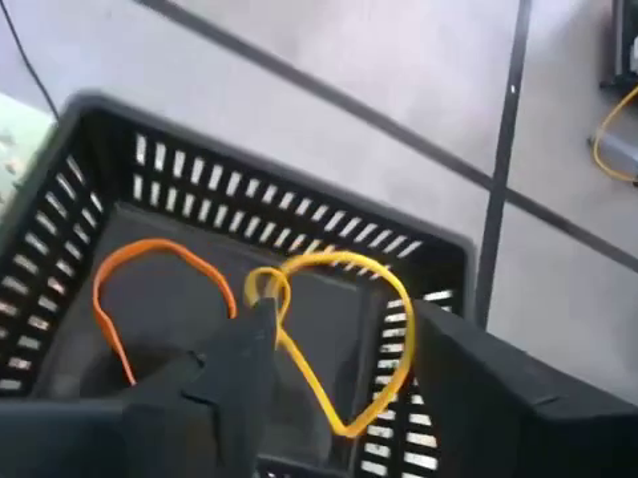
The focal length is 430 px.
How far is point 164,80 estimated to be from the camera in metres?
1.309

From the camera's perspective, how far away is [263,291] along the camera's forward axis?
18.9cm

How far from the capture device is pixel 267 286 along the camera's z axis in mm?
189

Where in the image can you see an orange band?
(141, 286)

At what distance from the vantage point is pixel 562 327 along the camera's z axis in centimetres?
159.9

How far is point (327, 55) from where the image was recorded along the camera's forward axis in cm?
158.0

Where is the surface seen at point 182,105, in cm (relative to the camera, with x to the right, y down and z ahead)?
(-41.7, -40.8, 130.5)

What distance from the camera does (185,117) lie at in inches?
51.06

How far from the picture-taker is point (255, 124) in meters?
1.375

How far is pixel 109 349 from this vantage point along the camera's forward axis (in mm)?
161

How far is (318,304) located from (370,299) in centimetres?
2.6

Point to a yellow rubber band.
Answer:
(347, 339)

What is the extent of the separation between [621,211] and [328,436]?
219.2cm

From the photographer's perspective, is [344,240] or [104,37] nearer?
[344,240]

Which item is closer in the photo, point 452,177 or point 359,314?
point 359,314

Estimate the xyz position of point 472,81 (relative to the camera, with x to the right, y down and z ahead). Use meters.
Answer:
(0.647, -0.665, 1.825)

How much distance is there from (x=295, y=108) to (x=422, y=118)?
511 mm

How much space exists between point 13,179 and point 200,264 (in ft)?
0.262

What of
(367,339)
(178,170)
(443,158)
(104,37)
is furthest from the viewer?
(443,158)
